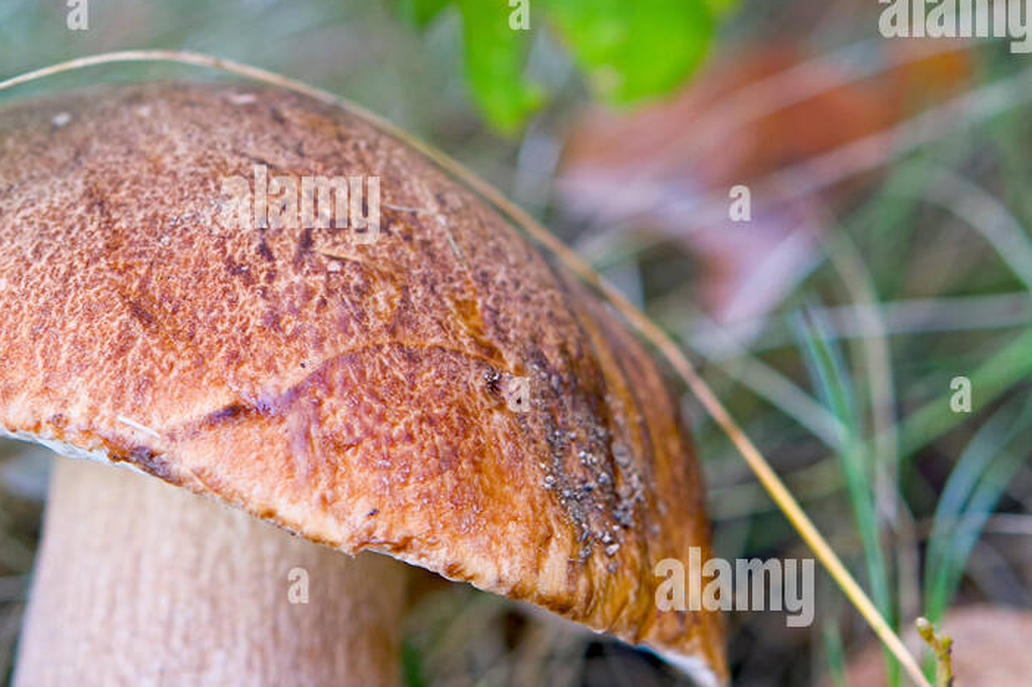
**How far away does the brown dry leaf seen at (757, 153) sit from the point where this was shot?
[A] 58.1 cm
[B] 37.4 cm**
B

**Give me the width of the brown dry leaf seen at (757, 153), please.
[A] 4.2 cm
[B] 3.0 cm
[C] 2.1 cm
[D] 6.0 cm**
A

